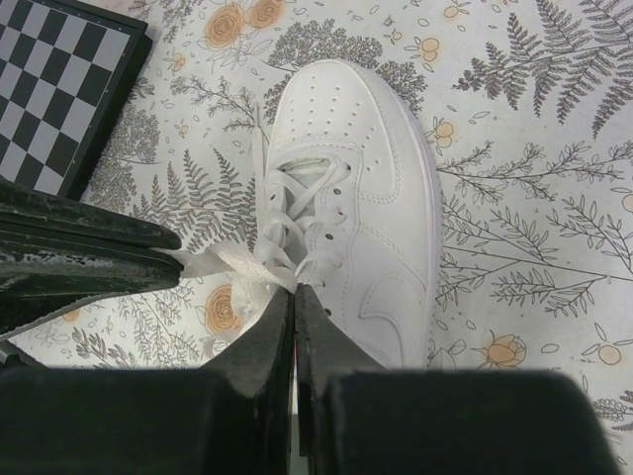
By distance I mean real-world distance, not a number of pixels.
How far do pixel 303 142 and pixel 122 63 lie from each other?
245 mm

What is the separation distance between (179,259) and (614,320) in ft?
0.70

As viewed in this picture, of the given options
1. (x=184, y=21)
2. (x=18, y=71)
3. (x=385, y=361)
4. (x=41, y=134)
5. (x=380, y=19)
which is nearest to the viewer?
(x=385, y=361)

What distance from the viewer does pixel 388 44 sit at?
29.4 cm

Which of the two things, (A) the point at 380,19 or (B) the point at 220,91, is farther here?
(B) the point at 220,91

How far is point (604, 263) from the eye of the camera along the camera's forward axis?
0.731ft

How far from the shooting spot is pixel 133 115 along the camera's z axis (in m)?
0.39

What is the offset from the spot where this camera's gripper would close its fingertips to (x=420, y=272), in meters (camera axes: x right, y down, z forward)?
(0.059, -0.002, 0.068)

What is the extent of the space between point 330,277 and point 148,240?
9.0 cm

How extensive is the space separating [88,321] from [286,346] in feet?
1.11

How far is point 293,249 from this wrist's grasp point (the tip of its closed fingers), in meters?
0.05

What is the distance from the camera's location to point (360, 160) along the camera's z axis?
0.22 meters

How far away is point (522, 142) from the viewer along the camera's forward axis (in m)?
0.25

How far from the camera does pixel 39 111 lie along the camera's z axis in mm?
416

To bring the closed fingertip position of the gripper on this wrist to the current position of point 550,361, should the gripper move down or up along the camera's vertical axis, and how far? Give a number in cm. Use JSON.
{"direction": "down", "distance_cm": 4.5}

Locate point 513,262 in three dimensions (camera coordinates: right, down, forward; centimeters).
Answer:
(10.9, 1.4, 24.0)

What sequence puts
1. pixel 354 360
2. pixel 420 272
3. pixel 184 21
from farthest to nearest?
pixel 184 21 > pixel 420 272 > pixel 354 360

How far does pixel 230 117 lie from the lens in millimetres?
339

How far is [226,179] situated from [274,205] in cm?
13.2

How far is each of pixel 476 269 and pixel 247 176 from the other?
0.17 m

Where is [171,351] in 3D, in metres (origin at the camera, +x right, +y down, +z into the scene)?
(-0.113, 0.089, 0.325)

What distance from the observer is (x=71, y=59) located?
1.335 ft

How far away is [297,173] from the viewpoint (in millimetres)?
222

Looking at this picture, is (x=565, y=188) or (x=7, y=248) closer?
(x=7, y=248)

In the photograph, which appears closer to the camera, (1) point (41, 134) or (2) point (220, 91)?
(2) point (220, 91)

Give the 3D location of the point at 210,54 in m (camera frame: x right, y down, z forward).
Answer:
(-0.091, -0.155, 0.360)

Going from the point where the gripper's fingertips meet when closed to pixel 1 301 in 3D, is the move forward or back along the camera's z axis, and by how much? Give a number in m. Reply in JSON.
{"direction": "back", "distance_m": 0.020}
